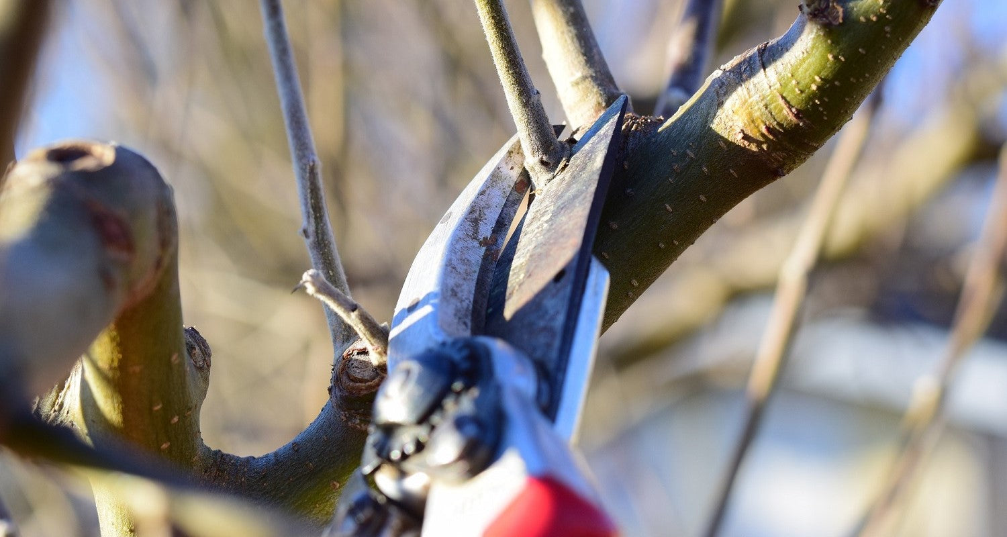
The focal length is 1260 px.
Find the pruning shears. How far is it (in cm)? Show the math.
Pixel: (493, 362)
Endpoints: (442, 534), (624, 96)
Apparent size = sqrt((624 - 442)^2 + (534 - 96)^2) = 474 px
True size ≈ 8.6 cm
Depth = focal length * true size / apparent size = 1260 * 8.6 / 474 = 22.9 cm
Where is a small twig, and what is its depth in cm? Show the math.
Pixel: (348, 315)
Endpoints: (305, 272), (387, 352)
Apparent size = sqrt((387 - 305)^2 + (352 - 272)^2) = 115 px
True size ≈ 2.4 cm
Depth = focal length * true size / apparent size = 1260 * 2.4 / 115 = 26.3 cm
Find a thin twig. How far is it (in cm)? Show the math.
Pixel: (791, 299)
Endpoints: (707, 534), (870, 102)
Apparent size = sqrt((870 - 707)^2 + (534 - 102)^2) = 462 px
True size ≈ 15.6 cm
Depth = focal length * true size / apparent size = 1260 * 15.6 / 462 = 42.5 cm
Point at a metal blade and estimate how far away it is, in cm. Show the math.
Pixel: (556, 256)
Endpoints: (547, 413), (619, 99)
Apparent size = sqrt((619 - 547)^2 + (413 - 99)^2) = 322 px
True size ≈ 6.6 cm
Depth = focal length * true size / apparent size = 1260 * 6.6 / 322 = 25.8 cm
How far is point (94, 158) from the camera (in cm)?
21.3
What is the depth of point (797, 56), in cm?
26.6
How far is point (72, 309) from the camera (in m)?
0.20
